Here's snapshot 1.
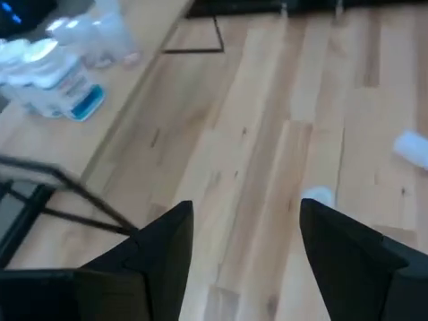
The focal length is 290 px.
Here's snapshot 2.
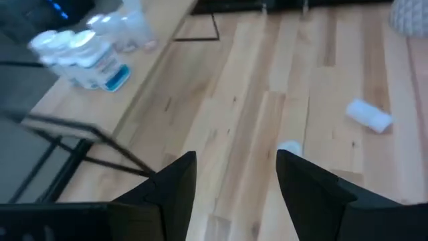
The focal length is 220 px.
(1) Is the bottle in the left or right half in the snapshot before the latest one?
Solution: left
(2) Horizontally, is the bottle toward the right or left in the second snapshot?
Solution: left
